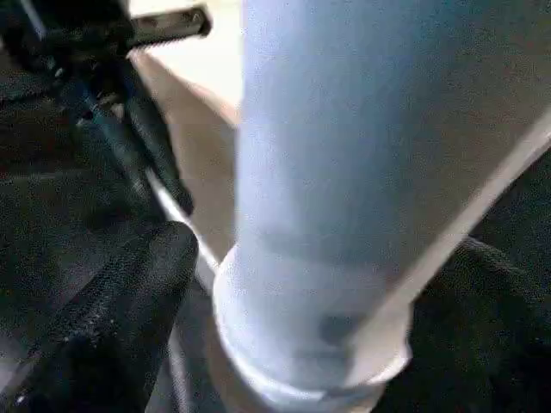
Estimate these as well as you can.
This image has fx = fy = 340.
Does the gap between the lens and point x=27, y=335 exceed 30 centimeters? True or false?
False

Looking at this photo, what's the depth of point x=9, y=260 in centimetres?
Roughly 26 centimeters from the viewpoint.

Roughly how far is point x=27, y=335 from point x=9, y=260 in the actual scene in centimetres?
I'd say 7 centimeters.

